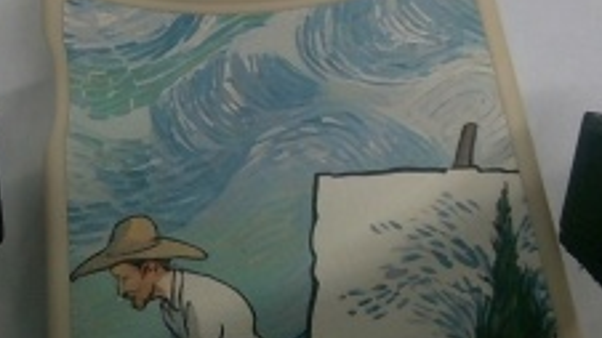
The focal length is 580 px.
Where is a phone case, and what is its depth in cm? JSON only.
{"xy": [304, 262], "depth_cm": 9.7}
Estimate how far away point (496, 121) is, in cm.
10.3
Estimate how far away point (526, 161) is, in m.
0.099
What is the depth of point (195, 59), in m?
0.108
